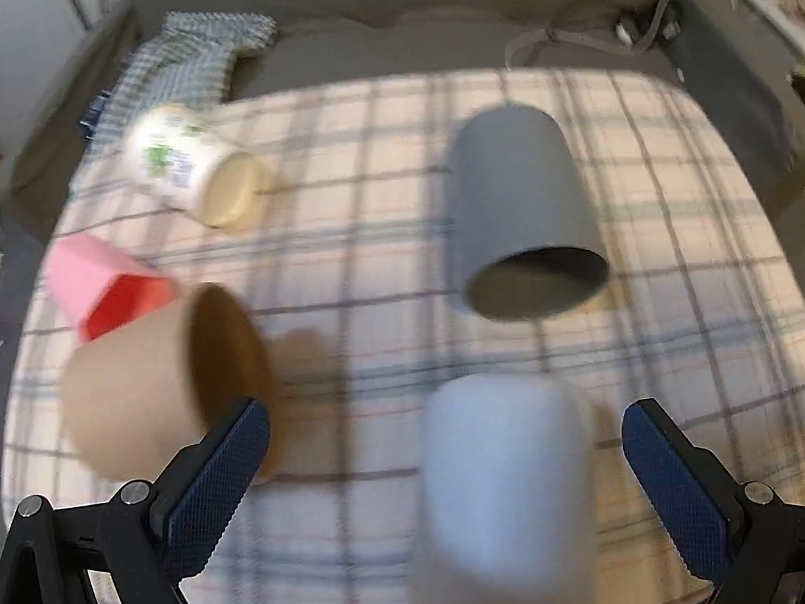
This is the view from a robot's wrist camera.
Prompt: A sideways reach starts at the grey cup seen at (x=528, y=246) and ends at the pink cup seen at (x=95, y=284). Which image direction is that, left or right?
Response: left

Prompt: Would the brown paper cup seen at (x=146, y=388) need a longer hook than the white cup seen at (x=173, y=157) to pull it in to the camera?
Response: no

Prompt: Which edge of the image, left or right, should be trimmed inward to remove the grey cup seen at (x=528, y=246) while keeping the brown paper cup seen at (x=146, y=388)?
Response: right

